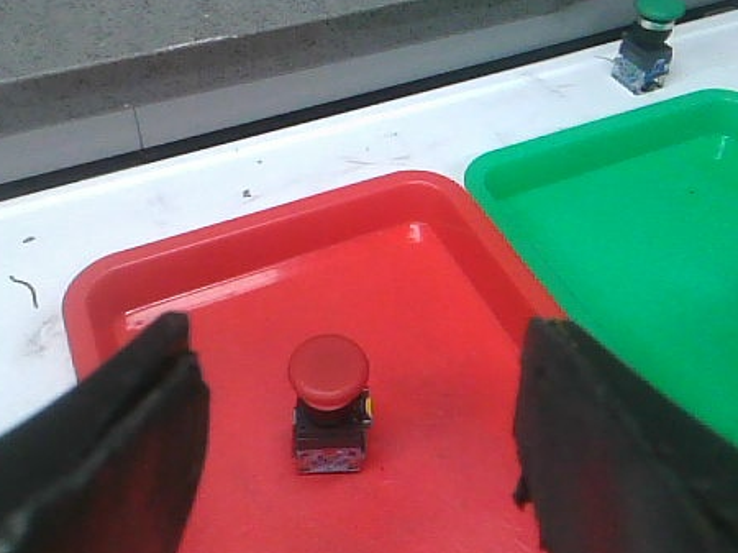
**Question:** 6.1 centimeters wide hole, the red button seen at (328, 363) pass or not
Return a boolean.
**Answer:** true

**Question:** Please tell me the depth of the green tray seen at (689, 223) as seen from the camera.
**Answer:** It's roughly 56 centimeters from the lens.

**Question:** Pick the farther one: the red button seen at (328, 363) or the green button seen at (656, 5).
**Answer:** The green button is the farther one.

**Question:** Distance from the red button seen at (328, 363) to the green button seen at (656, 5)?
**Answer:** roughly 43 centimeters

